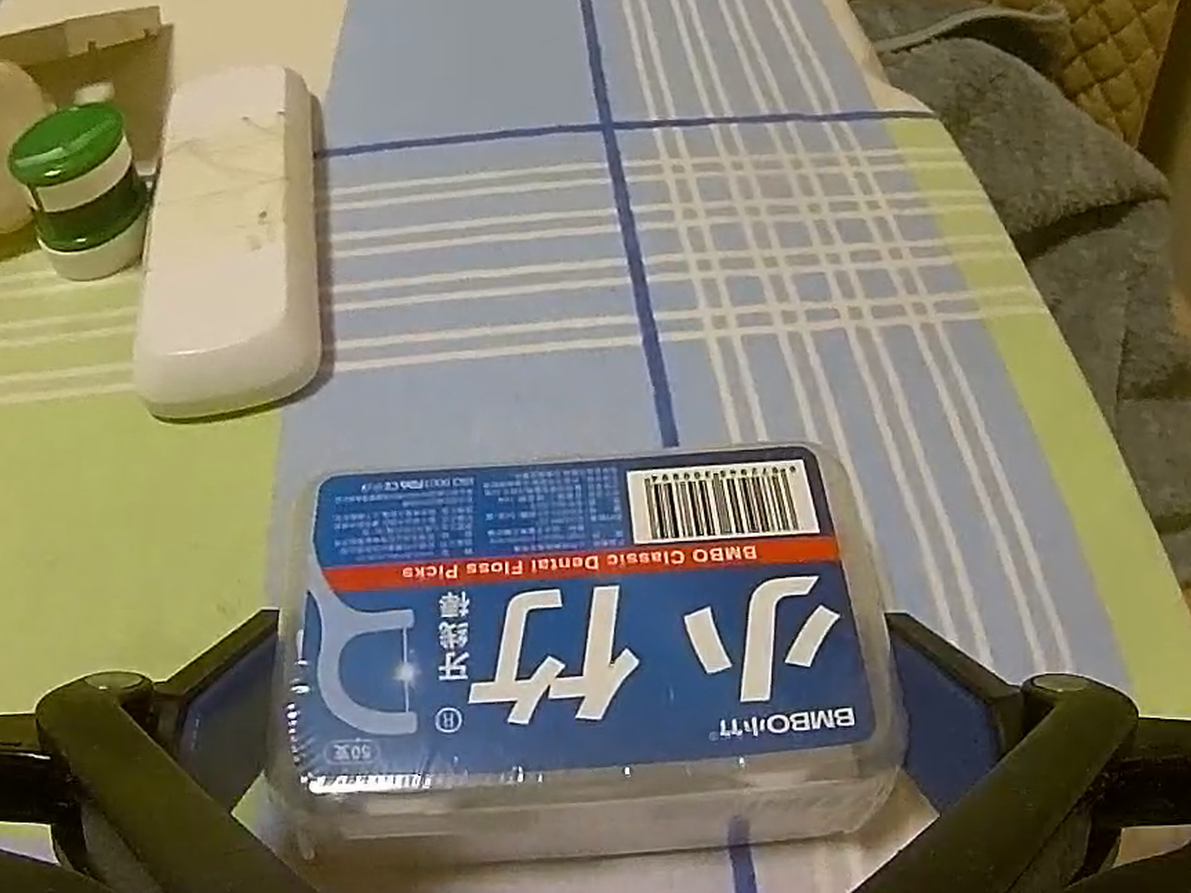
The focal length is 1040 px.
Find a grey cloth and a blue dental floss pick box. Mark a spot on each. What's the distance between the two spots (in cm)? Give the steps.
Grey cloth: pixel (1081, 200), depth ≈ 54.9 cm
Blue dental floss pick box: pixel (643, 649), depth ≈ 11.7 cm
Difference in the image plane ≈ 31.4 cm
Depth difference = 54.9 - 11.7 = 43.2 cm
Total distance = sqrt(difference in the image plane^2 + depth difference^2) = sqrt(31.4^2 + 43.2^2) = 53.4 cm
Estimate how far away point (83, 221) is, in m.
0.22
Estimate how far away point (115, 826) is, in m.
0.07
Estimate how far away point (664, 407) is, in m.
0.20
